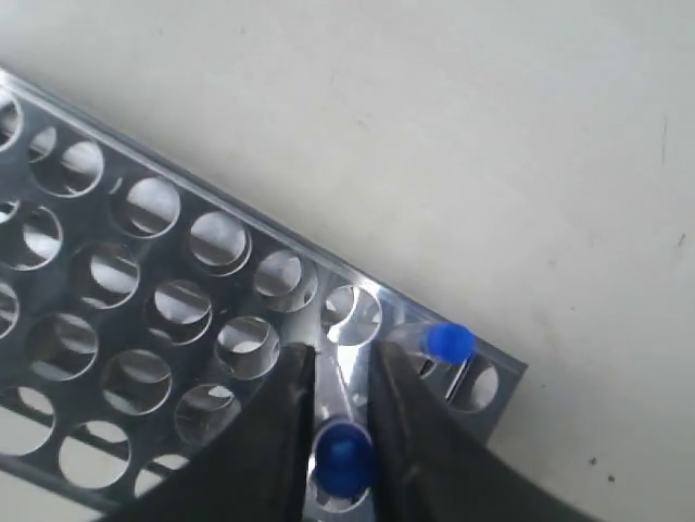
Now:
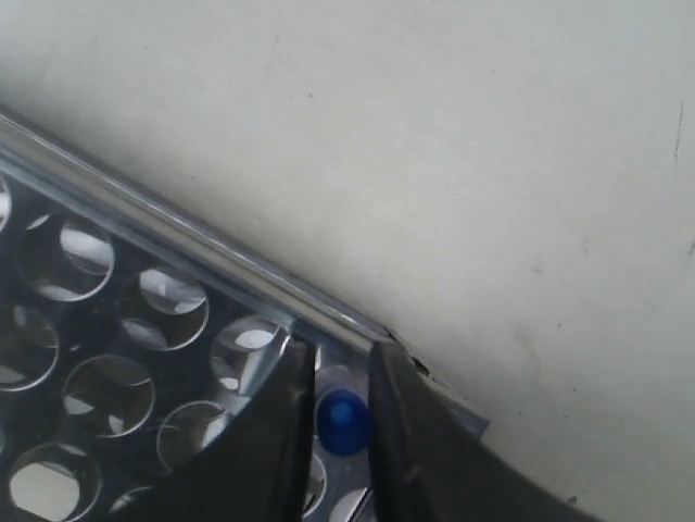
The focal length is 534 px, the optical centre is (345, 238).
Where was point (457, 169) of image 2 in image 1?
[482, 179]
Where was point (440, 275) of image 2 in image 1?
[471, 268]
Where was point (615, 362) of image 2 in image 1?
[621, 339]
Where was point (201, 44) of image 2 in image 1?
[276, 87]
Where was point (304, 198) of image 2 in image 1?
[359, 207]
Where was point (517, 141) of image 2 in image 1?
[530, 156]
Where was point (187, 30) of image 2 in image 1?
[265, 77]
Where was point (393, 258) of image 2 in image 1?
[432, 254]
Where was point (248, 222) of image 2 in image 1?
[314, 228]
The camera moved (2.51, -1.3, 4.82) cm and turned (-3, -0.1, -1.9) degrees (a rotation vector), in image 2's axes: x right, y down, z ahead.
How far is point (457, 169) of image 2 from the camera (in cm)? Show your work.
Same point in image 1: (482, 179)
Lens distortion: small
With the camera's turn undone = (482, 179) rotated by (3, 0.1, 1.9) degrees = (486, 155)
Shift in x = 486 − 457 = 29 px
Pixels from centre = 486 − 345 = 141 px
Depth = (focal length × move right − pixels from centre × move ahead) / shift = (534 × 2.51 − 141 × 4.82) / 29 = (1340.34 − 679.62) / 29 = 660.72 / 29 = 22.8 cm
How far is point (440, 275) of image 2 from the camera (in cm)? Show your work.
Same point in image 1: (471, 268)
Lens distortion: small
With the camera's turn undone = (471, 268) rotated by (3, 0.1, 1.9) degrees = (471, 244)
Shift in x = 471 − 440 = 31 px
Pixels from centre = 471 − 345 = 126 px
Depth = (focal length × move right − pixels from centre × move ahead) / shift = (534 × 2.51 − 126 × 4.82) / 31 = (1340.34 − 607.32) / 31 = 733.02 / 31 = 23.6 cm
